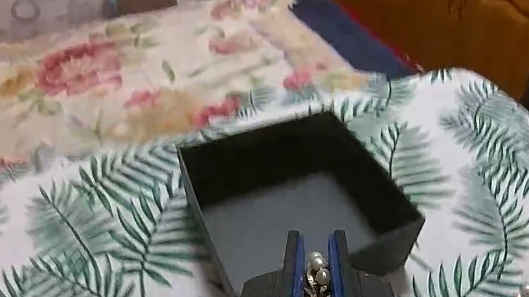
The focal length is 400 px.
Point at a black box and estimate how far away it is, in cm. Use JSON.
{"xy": [304, 175], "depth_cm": 33.7}
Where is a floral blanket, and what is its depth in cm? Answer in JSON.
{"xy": [139, 79], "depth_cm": 95.6}
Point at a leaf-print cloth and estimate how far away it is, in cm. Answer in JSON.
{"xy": [45, 265], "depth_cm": 24.5}
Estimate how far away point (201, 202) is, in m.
0.300
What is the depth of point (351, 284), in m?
0.096
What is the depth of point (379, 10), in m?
1.853
